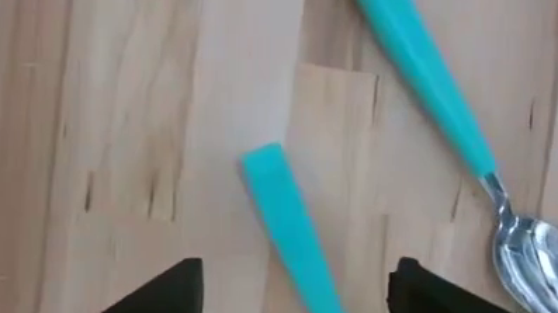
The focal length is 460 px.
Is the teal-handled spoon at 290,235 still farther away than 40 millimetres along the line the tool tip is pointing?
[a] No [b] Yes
[b]
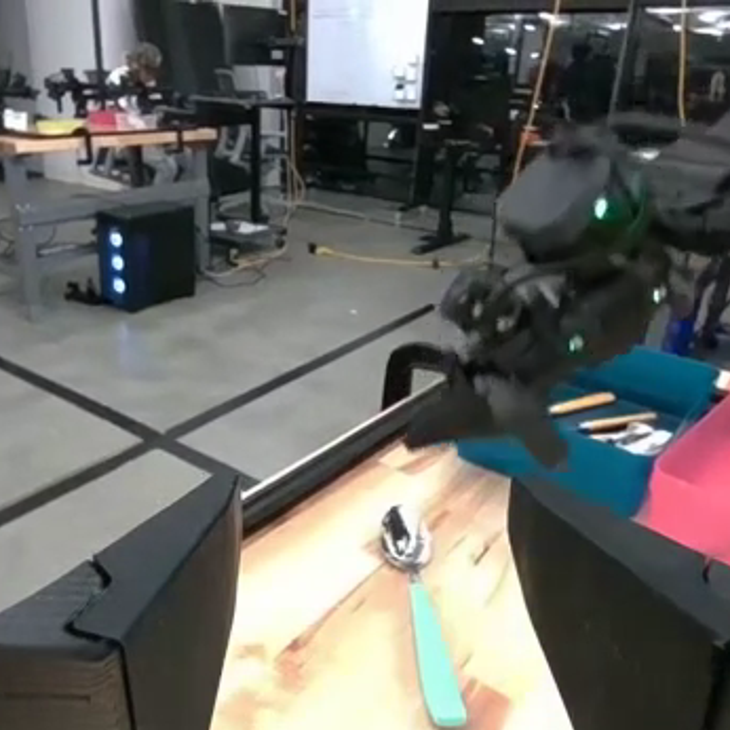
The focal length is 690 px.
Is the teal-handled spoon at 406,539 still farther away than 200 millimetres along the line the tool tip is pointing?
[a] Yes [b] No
[a]
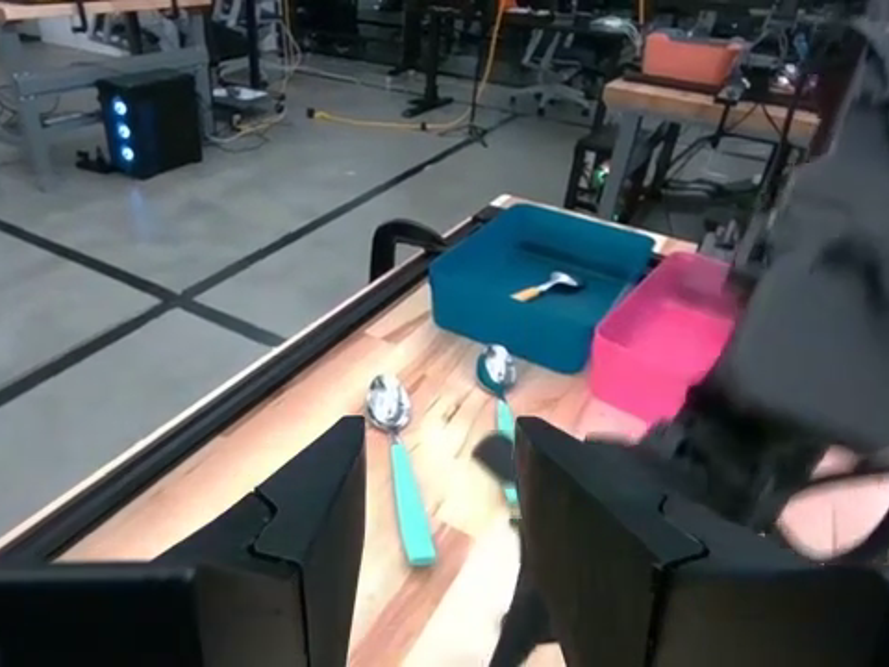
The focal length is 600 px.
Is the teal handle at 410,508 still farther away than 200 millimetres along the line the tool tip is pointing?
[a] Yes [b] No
[a]
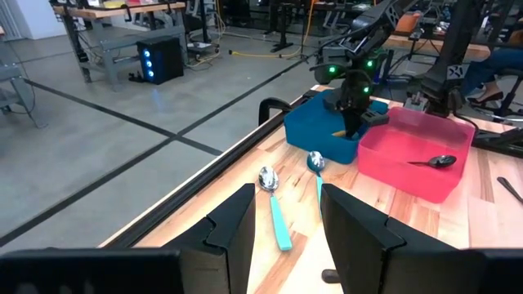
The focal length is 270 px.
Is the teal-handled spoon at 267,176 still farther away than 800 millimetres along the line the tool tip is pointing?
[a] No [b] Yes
[a]
